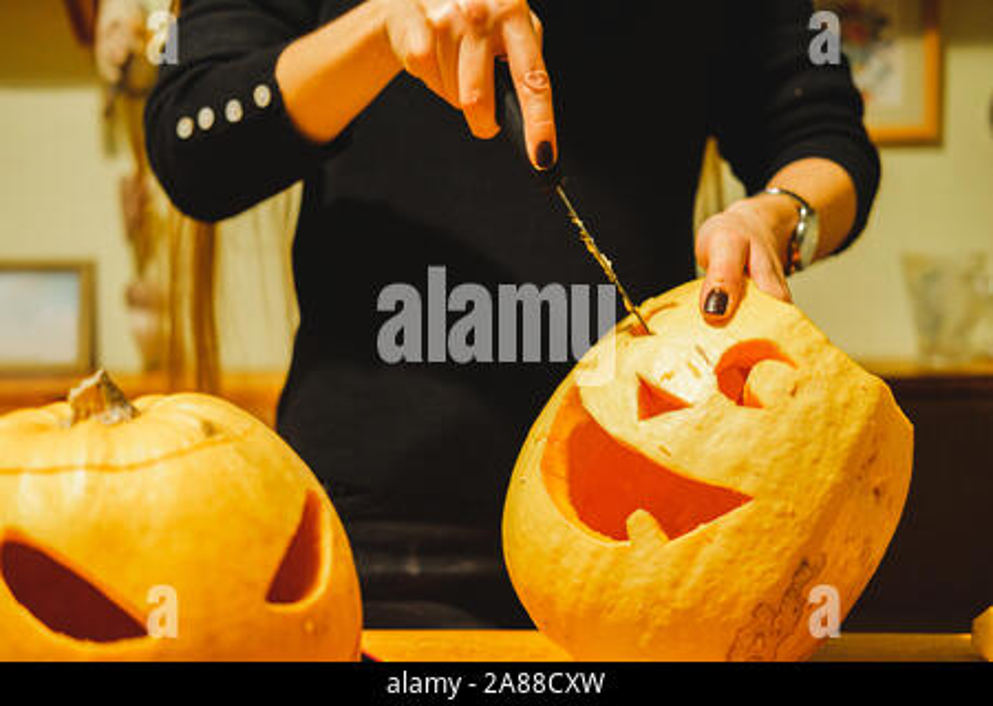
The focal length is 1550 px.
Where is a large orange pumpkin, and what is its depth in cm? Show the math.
Location: (707, 490)
Endpoints: (517, 587), (888, 389)
Size in the image = √((888 - 517)² + (587 - 389)²) = 421 px
Actual size ≈ 25.0 cm
Depth = focal length · actual size / size in the image = 1550 · 25.0 / 421 = 92.0 cm
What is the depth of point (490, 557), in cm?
125.8
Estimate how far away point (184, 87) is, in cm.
123.2
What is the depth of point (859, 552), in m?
0.92
